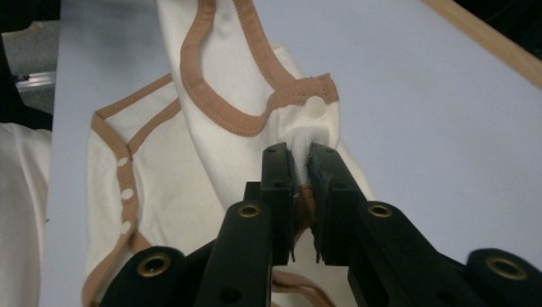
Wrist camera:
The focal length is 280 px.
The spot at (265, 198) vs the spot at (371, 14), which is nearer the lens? the spot at (265, 198)
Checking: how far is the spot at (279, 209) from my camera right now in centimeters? I'd say 7.8 centimeters.
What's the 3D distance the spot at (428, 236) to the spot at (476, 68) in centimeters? Roughly 24.6 centimeters in a straight line.
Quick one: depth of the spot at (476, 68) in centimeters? 33.2 centimeters or so.
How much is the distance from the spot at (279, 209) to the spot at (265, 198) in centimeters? Roughly 0.5 centimeters.
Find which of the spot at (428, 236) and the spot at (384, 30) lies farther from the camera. I'd go with the spot at (384, 30).
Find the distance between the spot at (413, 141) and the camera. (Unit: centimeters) Somewhere near 25.7 centimeters.
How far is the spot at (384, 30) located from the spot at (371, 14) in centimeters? It comes to 4.0 centimeters.
